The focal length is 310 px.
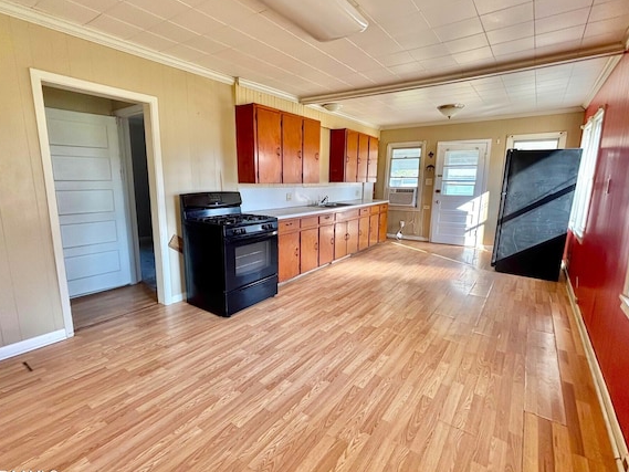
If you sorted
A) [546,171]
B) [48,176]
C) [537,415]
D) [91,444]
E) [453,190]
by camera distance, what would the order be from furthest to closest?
[453,190] > [546,171] > [48,176] > [537,415] > [91,444]

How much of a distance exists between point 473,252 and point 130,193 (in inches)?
228

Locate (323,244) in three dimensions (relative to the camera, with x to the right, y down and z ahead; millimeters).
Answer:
(122, 131, 4697)

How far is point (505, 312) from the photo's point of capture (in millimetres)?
3371

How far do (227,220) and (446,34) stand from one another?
2578mm

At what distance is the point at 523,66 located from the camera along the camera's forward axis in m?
3.19

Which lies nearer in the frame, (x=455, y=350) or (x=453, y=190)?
(x=455, y=350)

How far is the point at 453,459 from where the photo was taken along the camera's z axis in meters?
1.60

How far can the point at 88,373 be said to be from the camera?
218 cm

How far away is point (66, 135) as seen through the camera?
3288mm

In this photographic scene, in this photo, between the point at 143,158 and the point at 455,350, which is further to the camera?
the point at 143,158

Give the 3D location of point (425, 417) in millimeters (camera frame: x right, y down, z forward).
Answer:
(646, 1067, 1877)

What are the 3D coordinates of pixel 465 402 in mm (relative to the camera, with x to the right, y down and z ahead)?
(942, 1043, 2005)

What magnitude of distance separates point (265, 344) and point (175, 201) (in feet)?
5.96

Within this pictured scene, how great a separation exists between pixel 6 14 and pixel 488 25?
3.50 m

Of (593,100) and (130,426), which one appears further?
(593,100)

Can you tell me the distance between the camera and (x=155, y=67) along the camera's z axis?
298 cm

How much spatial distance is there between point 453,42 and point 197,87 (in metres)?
2.56

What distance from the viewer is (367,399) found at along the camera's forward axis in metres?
2.01

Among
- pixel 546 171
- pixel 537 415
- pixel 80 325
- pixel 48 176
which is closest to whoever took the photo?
pixel 537 415

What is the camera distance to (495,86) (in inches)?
160

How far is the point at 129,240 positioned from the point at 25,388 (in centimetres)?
226

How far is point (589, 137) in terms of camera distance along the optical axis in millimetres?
4467
